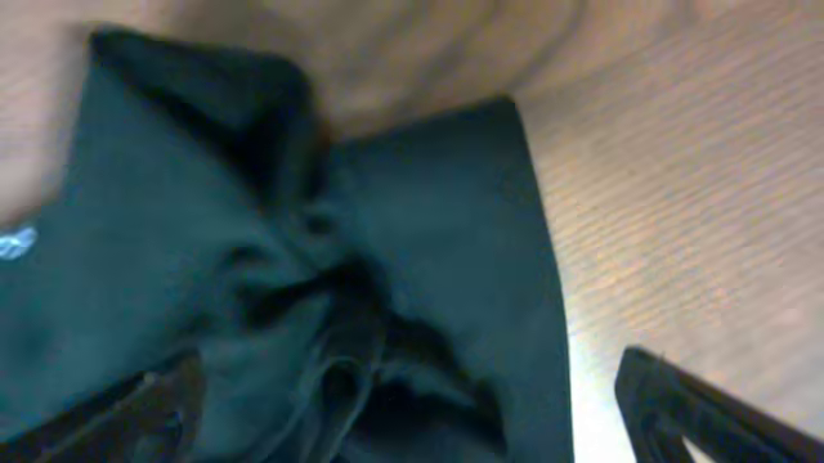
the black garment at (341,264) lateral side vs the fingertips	left
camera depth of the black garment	17 cm
